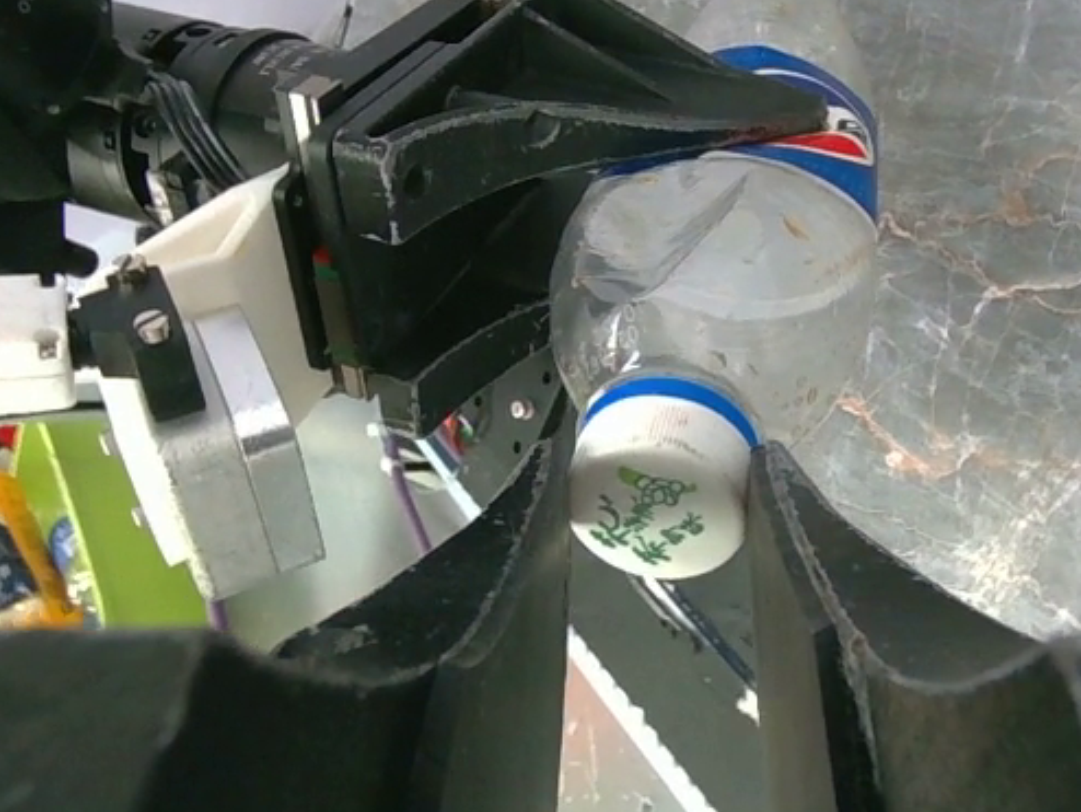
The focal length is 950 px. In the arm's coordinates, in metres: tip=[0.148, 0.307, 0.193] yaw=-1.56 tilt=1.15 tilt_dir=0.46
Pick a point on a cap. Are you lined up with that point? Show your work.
Cap: at (668, 436)
Spot straight below the gripper: (663, 459)
Gap right in the image ≈ 0.007 m
Gap up in the image ≈ 0.004 m
Image right, in the arm's axes = (cos(yaw), sin(yaw)) = (cos(-1.56), sin(-1.56)) = (0.011, -1.000)
Image up, in the arm's axes = (-sin(yaw), cos(yaw)) = (1.000, 0.011)
Move = gap right · image right + gap up · image up = 0.007 · (0.011, -1.000) + 0.004 · (1.000, 0.011) = (0.004, -0.007) m
Target = tip + move = (0.148, 0.307) + (0.004, -0.007) = (0.152, 0.300) m
Distance to move = √(0.004² + (-0.007)²) = 0.008 m
Lined up (within 0.02 m)? 0.008 < 0.02, so yes
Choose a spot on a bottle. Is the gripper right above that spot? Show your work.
Bottle: at (714, 279)
Spot straight below the gripper: (663, 459)
Gap right in the image ≈ -0.014 m, after correcting for the viewing angle (in raw pixels, the point is right of the landing spot)
Gap up in the image ≈ 0.033 m
Image right, in the arm's axes = (cos(yaw), sin(yaw)) = (cos(-1.56), sin(-1.56)) = (0.011, -1.000)
Image up, in the arm's axes = (-sin(yaw), cos(yaw)) = (1.000, 0.011)
Move = gap right · image right + gap up · image up = -0.014 · (0.011, -1.000) + 0.033 · (1.000, 0.011) = (0.033, 0.014) m
Target = tip + move = (0.148, 0.307) + (0.033, 0.014) = (0.181, 0.321) m
Distance to move = √(0.033² + 0.014²) = 0.036 m
Lined up (within 0.02 m)? 0.036 ≥ 0.02, so no
